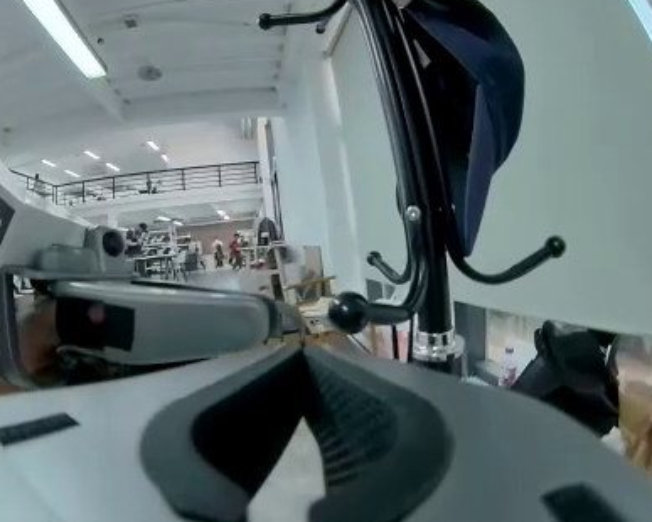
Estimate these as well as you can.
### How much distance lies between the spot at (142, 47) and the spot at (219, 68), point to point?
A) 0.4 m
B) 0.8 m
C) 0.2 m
B)

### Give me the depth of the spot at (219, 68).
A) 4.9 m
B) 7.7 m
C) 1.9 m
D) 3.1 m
C)

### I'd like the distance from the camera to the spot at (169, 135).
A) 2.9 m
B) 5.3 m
A)

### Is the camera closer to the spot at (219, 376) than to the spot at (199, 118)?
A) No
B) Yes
B)

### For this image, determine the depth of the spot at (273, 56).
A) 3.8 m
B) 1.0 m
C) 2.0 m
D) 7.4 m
C)

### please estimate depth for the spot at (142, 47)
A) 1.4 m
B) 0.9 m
A)

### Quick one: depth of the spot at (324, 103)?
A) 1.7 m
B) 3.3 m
A)

